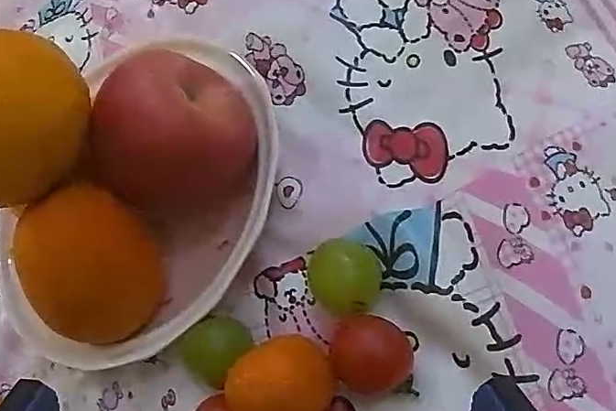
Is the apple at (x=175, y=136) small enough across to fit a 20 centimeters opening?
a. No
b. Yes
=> b.
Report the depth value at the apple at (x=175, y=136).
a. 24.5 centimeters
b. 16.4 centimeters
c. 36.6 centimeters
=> a.
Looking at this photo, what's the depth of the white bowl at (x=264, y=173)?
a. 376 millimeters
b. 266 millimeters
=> b.
